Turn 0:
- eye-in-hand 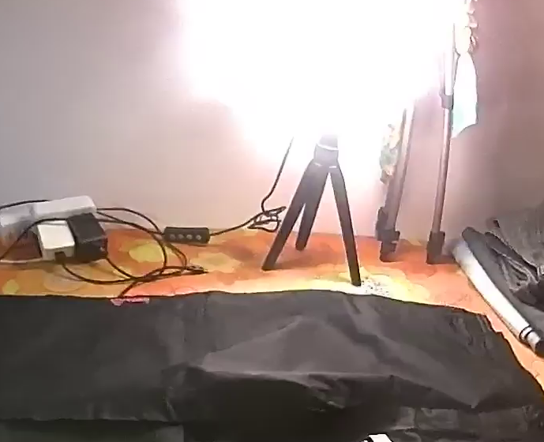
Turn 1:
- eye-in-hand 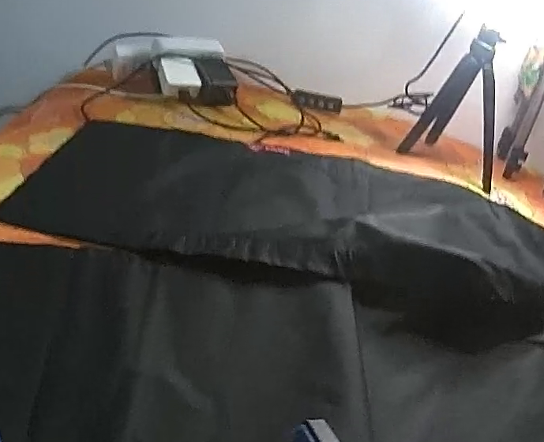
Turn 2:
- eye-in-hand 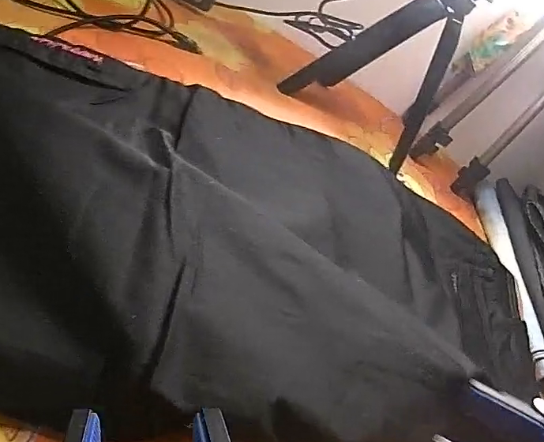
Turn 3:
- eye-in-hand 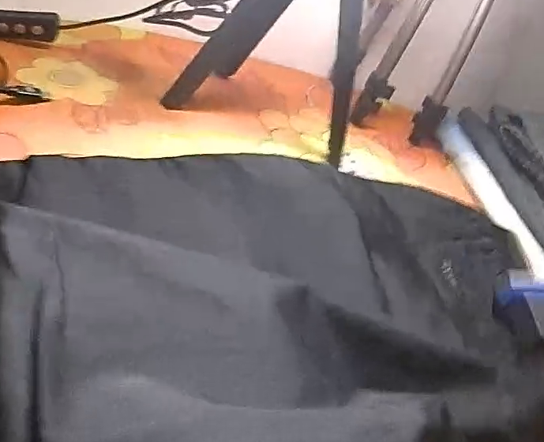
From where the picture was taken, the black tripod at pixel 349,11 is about 10.9 inches away.
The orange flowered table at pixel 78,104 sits 10.5 inches from the camera.
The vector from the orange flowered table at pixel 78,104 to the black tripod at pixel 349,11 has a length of 6.8 inches.
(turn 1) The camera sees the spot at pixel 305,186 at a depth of 17.4 inches.
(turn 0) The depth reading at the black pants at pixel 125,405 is 14.0 inches.
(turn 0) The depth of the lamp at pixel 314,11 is 24.4 inches.
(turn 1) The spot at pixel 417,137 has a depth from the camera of 22.5 inches.
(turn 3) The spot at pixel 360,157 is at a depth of 14.5 inches.
